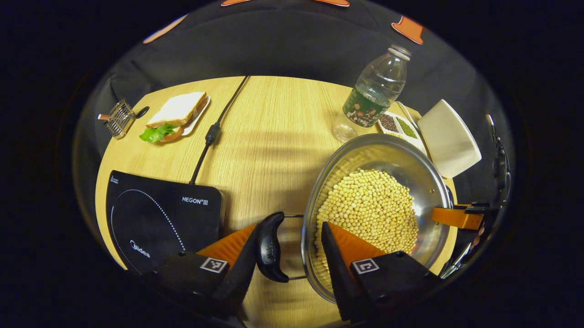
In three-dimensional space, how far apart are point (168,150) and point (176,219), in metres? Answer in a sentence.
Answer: A straight line from point (168,150) to point (176,219) would be 0.148 metres long.
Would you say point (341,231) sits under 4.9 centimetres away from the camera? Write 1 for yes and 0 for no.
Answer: 0
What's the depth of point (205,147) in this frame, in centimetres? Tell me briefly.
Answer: Point (205,147) sits 18.5 centimetres from the camera.
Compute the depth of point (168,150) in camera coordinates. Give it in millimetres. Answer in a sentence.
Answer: Seen from the camera, point (168,150) lies at a depth of 189 millimetres.
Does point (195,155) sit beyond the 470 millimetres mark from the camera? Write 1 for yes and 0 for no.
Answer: 0
